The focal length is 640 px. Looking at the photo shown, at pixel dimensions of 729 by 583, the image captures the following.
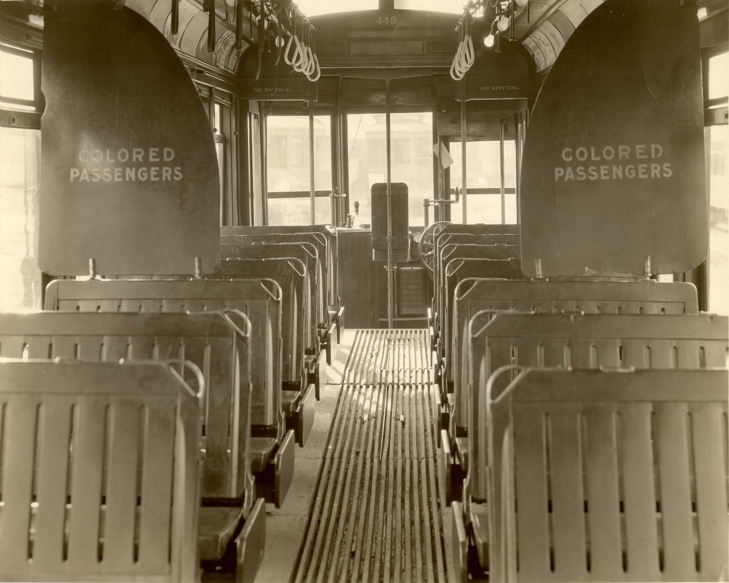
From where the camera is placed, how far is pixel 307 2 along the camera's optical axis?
22.9 feet

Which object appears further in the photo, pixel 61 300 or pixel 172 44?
pixel 172 44

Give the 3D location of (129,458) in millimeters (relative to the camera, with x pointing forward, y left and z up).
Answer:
(1612, 595, -424)

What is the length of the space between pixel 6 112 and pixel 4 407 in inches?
79.0

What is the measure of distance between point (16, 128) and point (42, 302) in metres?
0.90

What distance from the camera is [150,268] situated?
2609mm

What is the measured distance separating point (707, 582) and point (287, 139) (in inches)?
294

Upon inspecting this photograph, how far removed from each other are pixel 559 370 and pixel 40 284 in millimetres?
2932

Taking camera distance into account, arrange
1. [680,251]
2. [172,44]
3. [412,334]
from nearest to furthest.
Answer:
1. [680,251]
2. [172,44]
3. [412,334]

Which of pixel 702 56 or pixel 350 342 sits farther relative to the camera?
pixel 350 342

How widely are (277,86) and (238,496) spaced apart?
20.4 ft

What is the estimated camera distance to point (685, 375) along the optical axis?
155 cm

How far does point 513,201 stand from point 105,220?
6.61 m

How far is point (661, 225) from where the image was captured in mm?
2568

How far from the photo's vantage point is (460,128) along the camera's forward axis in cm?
826

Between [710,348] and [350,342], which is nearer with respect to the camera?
[710,348]

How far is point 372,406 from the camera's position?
449 cm

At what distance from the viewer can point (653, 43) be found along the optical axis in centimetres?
254

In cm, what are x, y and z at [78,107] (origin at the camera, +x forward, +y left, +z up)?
(261, 117, 75)

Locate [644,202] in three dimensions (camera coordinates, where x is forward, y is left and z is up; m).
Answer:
(2.57, -1.13, 0.36)

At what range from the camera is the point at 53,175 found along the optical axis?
104 inches

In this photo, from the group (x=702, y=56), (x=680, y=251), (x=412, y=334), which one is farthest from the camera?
(x=412, y=334)

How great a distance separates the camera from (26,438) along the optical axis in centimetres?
167
